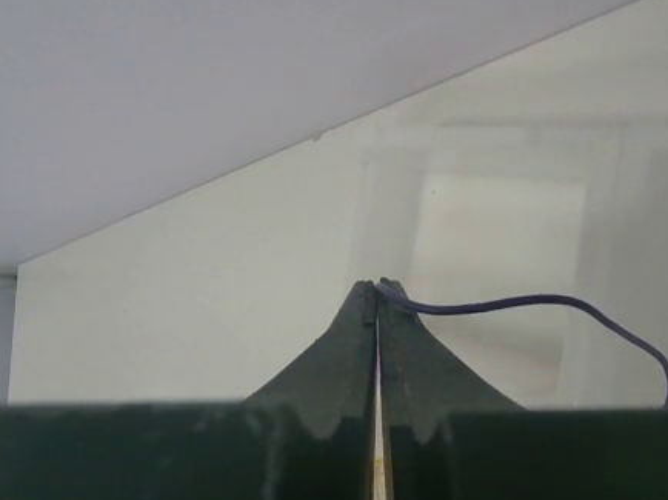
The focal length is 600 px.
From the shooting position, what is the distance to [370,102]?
414 millimetres

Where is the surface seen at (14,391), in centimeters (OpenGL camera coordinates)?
(-47.0, -20.8, -93.3)

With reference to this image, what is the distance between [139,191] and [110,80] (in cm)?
24.1

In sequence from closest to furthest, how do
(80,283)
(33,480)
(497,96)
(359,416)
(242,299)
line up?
(33,480), (359,416), (497,96), (242,299), (80,283)

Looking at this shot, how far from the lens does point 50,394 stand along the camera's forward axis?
32.34 inches

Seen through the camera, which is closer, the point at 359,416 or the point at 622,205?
the point at 359,416

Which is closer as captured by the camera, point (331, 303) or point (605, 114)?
point (605, 114)

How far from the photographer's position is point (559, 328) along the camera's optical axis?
0.990ft

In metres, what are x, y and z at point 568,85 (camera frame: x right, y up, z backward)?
(0.126, 0.088, -0.309)

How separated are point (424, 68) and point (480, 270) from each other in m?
0.130

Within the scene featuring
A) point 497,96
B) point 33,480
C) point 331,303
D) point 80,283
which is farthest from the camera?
point 80,283

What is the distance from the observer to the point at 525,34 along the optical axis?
329 millimetres

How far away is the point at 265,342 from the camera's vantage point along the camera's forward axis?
489 mm

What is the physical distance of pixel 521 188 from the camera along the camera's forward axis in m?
0.326

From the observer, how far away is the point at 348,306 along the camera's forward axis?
126 millimetres

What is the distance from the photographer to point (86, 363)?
2.444 ft

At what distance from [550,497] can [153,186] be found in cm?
60.5

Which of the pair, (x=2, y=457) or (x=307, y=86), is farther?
(x=307, y=86)

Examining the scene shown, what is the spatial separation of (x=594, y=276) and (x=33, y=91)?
35.9cm

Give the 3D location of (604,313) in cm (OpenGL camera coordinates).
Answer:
(13.1, -3.1, -28.3)

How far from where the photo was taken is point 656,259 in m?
0.266

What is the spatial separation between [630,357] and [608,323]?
1.8cm

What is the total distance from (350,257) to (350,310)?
0.302 m
